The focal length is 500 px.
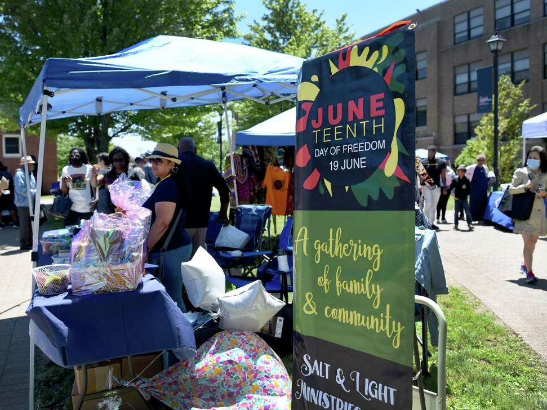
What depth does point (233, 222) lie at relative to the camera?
9770 mm

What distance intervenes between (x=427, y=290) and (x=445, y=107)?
35.5 metres

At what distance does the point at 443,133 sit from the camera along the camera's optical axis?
121 ft

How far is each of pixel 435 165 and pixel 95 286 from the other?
461 inches

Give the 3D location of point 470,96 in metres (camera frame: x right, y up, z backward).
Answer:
(13.45, 7.45, -34.71)

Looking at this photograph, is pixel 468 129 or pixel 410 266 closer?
pixel 410 266

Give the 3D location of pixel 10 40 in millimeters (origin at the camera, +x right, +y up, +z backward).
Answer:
(-7514, 4693, -13856)

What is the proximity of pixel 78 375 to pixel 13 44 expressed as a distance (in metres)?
13.4

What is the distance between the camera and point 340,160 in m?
2.39

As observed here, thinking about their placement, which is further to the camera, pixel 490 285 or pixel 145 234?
pixel 490 285

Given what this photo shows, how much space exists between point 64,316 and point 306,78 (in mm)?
1956

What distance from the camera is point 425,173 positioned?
33.0 ft

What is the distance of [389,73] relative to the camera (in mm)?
2160

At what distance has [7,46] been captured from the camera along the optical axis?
45.0 feet

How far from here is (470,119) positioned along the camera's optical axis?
35.0 m

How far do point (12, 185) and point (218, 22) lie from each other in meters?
8.67

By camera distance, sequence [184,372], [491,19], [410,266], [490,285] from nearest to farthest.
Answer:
1. [410,266]
2. [184,372]
3. [490,285]
4. [491,19]

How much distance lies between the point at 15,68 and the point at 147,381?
42.1ft

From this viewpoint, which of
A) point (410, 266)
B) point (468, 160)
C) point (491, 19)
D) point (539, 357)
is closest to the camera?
point (410, 266)

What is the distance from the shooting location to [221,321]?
373 cm

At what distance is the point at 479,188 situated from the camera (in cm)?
1371

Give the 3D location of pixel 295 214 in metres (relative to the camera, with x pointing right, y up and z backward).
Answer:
(0.11, -0.05, -2.62)

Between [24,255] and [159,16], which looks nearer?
[24,255]
